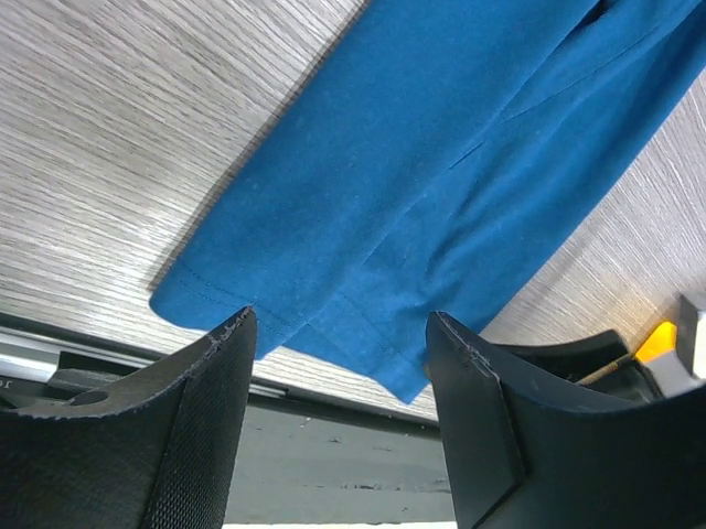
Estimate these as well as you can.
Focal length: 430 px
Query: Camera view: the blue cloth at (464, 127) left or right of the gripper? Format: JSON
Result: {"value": "right"}
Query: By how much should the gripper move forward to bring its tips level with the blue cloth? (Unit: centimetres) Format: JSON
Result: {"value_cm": 11.3}
